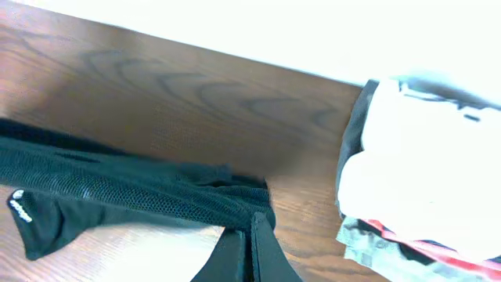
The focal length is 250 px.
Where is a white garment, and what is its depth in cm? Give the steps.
Position in the image: (419, 183)
Opposite edges: (413, 239), (452, 103)
Apparent span = √((452 - 413)² + (239 - 103)²) = 141 px
True span ≈ 18.6 cm
Distance = focal length × true span / apparent span = 250 × 18.6 / 141 = 33.0 cm
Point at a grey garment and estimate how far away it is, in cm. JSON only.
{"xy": [374, 251], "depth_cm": 36.9}
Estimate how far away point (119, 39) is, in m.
0.594
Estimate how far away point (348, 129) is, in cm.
42.6
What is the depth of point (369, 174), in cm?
32.5
